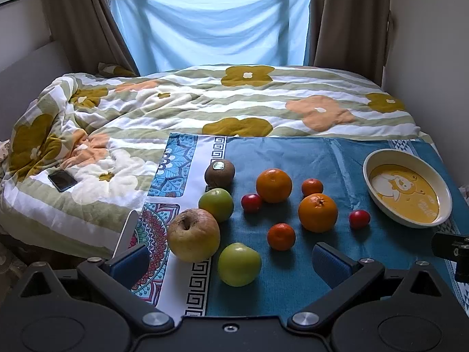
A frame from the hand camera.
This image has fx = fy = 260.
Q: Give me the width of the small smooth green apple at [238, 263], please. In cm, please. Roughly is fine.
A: About 5 centimeters, judging by the image.
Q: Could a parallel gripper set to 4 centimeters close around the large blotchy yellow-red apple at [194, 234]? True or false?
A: false
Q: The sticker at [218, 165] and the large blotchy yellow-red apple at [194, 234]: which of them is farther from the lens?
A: Farther: the sticker
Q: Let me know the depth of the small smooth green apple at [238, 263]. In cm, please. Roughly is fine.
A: 30 centimeters.
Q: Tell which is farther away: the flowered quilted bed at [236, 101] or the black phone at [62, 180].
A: The flowered quilted bed is more distant.
